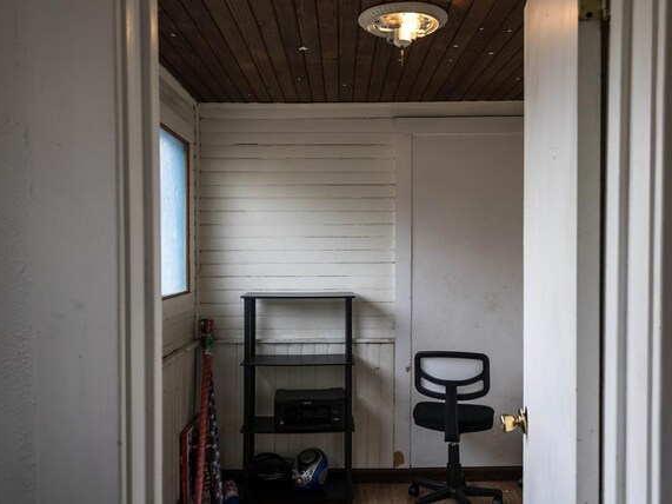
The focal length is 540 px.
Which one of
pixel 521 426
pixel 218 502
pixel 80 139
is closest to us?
pixel 80 139

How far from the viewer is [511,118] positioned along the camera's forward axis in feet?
12.1

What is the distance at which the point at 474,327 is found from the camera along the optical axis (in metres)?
3.73

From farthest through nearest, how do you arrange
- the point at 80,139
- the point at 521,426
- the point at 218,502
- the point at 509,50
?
the point at 218,502
the point at 509,50
the point at 521,426
the point at 80,139

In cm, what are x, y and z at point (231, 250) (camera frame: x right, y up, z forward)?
(-72, 1, 375)

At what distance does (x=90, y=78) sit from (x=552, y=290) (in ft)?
3.19

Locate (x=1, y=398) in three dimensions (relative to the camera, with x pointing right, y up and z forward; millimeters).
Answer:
(-481, -211, 795)

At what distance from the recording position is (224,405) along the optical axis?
3.74m

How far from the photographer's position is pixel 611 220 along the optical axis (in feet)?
3.05

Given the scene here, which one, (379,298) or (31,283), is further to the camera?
(379,298)

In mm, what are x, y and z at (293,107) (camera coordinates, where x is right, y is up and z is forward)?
(-289, 989, 3729)

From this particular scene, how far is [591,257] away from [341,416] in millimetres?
2602

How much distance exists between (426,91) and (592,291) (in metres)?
2.70

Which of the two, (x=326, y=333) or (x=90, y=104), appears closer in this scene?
(x=90, y=104)

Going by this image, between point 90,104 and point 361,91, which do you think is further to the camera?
point 361,91

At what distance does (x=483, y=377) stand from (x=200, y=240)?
2.06 m

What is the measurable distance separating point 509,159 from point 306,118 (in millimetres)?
1426

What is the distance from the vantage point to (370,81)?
3.19m

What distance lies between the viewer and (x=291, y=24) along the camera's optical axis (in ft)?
7.49

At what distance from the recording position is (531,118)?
4.57ft

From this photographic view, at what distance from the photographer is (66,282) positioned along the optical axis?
0.79m

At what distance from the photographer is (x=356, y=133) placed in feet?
12.3

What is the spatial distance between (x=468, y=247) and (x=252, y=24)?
84.0 inches
